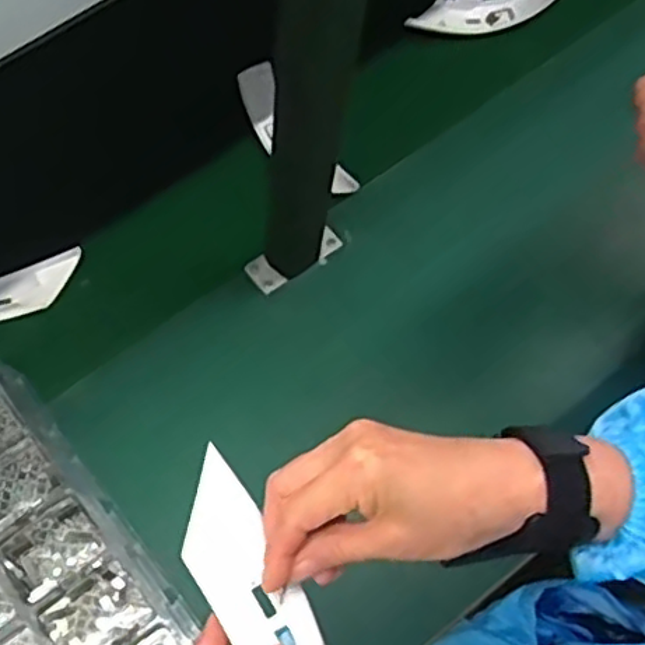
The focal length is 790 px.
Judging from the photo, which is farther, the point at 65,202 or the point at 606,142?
the point at 606,142

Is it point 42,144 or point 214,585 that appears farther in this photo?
point 42,144

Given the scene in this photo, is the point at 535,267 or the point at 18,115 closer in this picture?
the point at 18,115

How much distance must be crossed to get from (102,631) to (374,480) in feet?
1.276

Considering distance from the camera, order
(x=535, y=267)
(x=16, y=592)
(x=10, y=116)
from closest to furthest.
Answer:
(x=16, y=592)
(x=10, y=116)
(x=535, y=267)

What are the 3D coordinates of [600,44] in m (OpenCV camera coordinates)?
(0.321, -0.325, 1.024)

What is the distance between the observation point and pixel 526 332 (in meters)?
0.994

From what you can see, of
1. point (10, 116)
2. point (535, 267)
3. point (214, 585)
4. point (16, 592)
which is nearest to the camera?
point (214, 585)

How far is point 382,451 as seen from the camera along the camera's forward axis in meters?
0.368

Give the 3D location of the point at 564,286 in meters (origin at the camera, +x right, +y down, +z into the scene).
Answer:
(0.281, -0.040, 0.994)

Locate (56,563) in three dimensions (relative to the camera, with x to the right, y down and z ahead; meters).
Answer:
(-0.234, 0.212, 0.653)

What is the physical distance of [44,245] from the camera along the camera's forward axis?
2.824ft

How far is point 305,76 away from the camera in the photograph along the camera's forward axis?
63.1 centimetres

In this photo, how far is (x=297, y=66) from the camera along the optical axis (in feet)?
2.051

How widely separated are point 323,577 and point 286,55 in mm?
398

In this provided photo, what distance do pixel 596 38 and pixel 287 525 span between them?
84.9 centimetres

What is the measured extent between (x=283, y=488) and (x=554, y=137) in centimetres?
76.6

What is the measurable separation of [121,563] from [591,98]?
2.556ft

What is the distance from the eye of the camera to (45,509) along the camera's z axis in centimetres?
67.3

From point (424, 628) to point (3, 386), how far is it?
1.441 ft

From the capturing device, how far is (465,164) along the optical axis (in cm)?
102.6

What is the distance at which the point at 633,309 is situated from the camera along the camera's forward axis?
949 millimetres

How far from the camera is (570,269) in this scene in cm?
99.4
